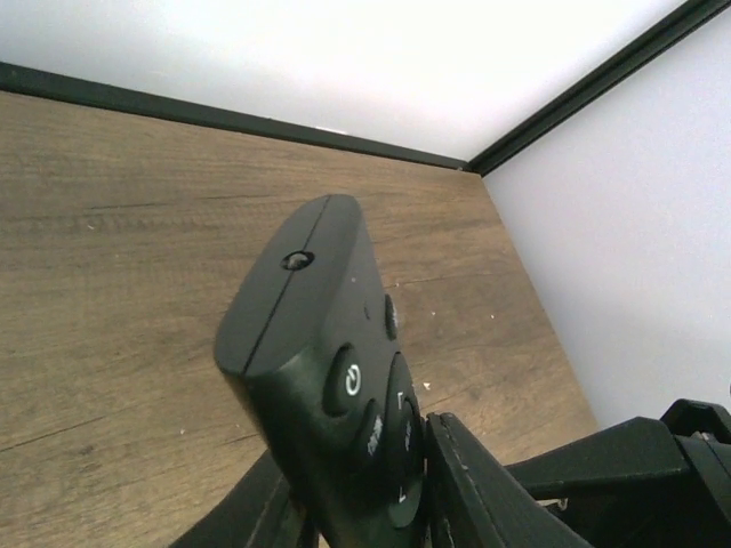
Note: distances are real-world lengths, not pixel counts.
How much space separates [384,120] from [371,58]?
0.376 ft

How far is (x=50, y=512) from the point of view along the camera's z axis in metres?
0.217

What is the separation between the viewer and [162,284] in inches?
11.93

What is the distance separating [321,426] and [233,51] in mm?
405

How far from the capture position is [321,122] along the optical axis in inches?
20.45

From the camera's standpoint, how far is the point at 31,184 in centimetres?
27.5

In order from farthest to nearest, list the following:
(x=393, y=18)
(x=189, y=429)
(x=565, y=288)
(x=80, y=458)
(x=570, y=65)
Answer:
(x=565, y=288), (x=570, y=65), (x=393, y=18), (x=189, y=429), (x=80, y=458)

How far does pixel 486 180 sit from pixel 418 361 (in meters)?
0.458

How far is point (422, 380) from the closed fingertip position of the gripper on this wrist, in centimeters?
34.5

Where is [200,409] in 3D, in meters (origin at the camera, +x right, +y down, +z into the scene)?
(-0.108, 0.084, 0.284)

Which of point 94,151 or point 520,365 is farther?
point 520,365

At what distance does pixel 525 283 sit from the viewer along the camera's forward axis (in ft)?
2.192

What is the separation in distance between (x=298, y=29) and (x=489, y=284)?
37.9 centimetres

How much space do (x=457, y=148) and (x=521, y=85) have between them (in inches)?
5.59

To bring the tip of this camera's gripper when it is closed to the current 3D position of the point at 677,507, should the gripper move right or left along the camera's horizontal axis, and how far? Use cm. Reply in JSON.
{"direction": "right", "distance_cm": 8.8}

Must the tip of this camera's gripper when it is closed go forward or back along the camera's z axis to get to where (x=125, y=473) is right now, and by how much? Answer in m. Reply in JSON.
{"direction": "forward", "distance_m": 0.148}

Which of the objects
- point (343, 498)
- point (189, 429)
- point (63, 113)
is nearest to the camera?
point (343, 498)

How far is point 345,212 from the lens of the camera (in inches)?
2.83

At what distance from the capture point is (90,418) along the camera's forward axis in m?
0.243

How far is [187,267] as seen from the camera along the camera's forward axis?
1.052ft

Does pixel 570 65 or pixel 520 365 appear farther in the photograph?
pixel 570 65

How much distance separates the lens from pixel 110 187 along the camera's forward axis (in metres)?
0.308

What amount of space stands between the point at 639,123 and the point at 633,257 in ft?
0.614

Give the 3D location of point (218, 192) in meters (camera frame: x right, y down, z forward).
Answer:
(-0.125, -0.071, 0.368)

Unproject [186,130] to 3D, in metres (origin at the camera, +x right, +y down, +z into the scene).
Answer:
(-0.153, -0.123, 0.372)

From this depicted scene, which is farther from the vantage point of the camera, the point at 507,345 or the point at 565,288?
the point at 565,288

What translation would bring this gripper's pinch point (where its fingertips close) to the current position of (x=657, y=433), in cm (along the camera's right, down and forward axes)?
(8.7, 1.3, 4.0)
